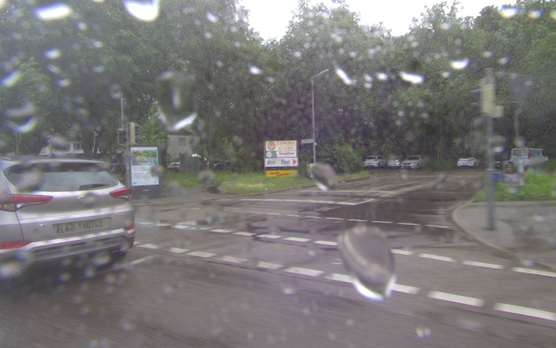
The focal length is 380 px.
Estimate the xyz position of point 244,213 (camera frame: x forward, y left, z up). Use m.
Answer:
(11.93, 0.99, -1.15)

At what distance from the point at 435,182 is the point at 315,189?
7046mm

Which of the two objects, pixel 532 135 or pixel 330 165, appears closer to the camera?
pixel 330 165

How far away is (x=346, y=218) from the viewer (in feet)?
33.3

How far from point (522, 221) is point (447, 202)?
159 inches

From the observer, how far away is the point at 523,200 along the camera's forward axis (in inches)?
474

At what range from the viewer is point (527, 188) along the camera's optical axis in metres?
12.6

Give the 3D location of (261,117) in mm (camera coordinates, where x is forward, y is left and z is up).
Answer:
(34409, 1399, 4810)

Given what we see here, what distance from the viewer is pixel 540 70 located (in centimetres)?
2936

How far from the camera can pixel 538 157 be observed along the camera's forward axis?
115 feet

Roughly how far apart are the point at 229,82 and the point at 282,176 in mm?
15149

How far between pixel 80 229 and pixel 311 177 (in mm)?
20236

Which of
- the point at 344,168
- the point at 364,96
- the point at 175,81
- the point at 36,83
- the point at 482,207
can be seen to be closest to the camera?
the point at 482,207

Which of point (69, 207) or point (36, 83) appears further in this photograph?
point (36, 83)

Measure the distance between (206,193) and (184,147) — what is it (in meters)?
56.7

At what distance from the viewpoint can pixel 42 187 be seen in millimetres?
4564

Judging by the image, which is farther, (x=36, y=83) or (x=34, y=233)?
(x=36, y=83)

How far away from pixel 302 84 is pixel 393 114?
49.9 feet

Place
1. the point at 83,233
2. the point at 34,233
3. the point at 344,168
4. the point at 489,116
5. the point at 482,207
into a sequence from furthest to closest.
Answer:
the point at 344,168
the point at 482,207
the point at 489,116
the point at 83,233
the point at 34,233

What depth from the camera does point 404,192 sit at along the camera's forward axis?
54.5 feet

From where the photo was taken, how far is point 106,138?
95.0 ft

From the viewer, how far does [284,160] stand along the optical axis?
25.8 metres

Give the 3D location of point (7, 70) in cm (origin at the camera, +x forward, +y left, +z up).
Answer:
(2487, 1626, 601)
